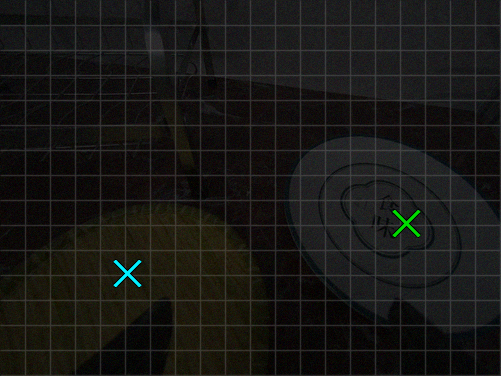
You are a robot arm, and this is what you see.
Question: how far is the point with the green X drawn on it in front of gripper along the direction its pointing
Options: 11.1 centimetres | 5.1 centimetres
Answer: 11.1 centimetres

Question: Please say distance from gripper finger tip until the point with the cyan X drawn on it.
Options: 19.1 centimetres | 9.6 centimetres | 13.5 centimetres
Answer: 13.5 centimetres

